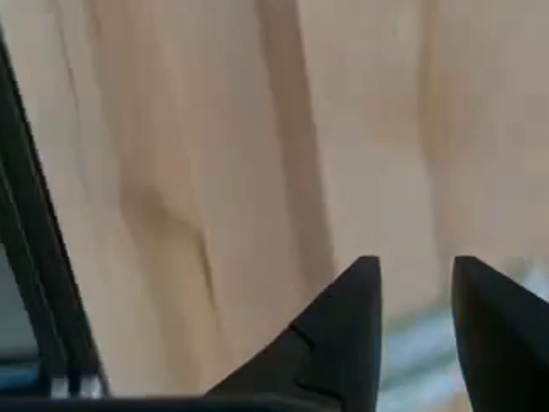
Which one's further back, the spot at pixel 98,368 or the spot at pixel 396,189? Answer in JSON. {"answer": "spot at pixel 98,368"}
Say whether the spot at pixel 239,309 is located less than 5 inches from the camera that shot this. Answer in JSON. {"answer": false}
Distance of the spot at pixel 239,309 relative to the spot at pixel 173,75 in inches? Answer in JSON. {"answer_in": 3.4}
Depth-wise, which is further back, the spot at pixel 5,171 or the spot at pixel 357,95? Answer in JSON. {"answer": "spot at pixel 5,171"}
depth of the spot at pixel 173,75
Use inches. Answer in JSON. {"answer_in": 7.1}
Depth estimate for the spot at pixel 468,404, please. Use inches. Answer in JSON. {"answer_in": 8.0}
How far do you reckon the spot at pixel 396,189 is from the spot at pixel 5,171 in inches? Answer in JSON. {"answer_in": 5.2}
